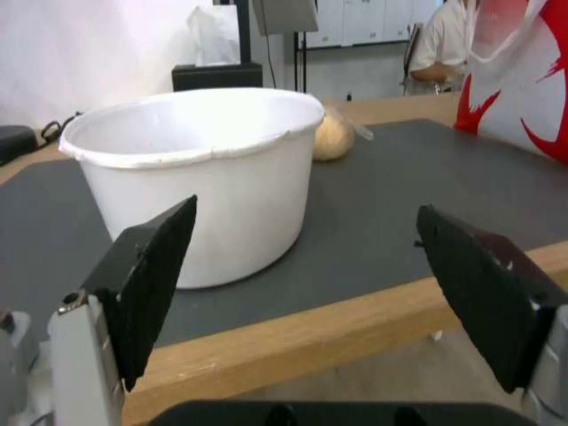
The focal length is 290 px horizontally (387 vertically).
The estimated depth of the bowl at 202,172 from the camera is 7.2 inches.
From the lens, the surface at 535,370 is about 3.0 inches away.
Judging by eye, the surface at 183,157 is 6.8 inches from the camera.
The depth of the surface at 483,370 is 43.7 inches.
Relative to the camera, the surface at 477,281 sits at a depth of 3.6 inches.
